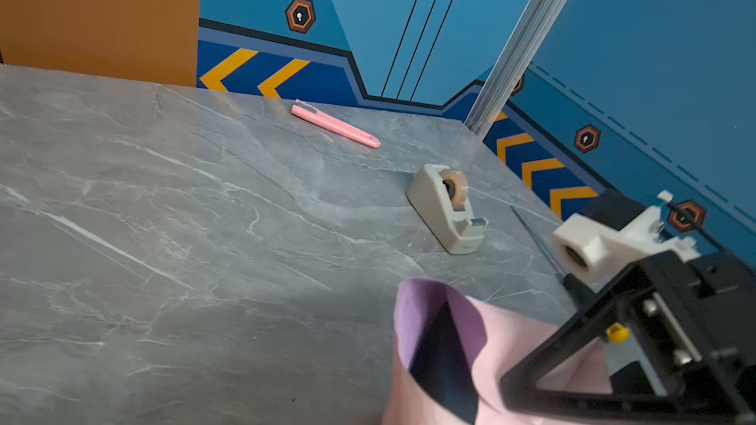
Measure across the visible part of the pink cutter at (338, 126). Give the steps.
Actual size ≈ 14.1 cm
Opposite edges: (292, 105), (379, 146)
Size in the image = √((379 − 292)² + (146 − 105)²) = 96 px
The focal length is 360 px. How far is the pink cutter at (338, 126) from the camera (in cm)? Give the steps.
Distance from the camera = focal length × actual size ÷ size in the image = 360 × 14.1 ÷ 96 = 52.9 cm
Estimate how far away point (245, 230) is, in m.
0.360
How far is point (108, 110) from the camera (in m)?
0.408
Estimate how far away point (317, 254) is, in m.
0.373
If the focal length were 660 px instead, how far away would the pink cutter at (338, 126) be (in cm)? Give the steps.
Distance from the camera = focal length × actual size ÷ size in the image = 660 × 14.1 ÷ 96 = 96.9 cm
